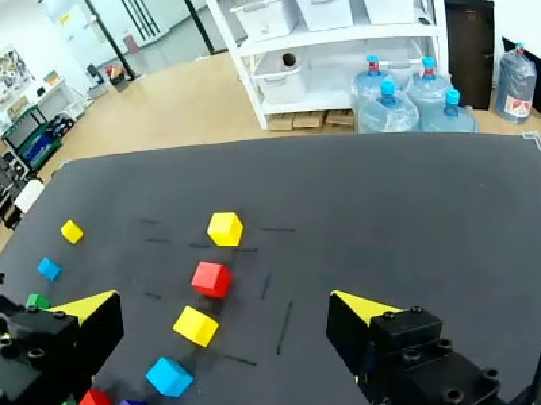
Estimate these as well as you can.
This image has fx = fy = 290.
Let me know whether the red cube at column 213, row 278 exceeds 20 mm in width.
yes
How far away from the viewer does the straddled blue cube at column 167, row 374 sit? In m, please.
0.236 m
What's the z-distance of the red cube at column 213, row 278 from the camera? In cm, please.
29.7 cm
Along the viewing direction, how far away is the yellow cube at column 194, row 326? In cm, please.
26.6 cm
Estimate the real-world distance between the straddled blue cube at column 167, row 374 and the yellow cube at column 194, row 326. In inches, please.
2.3 in
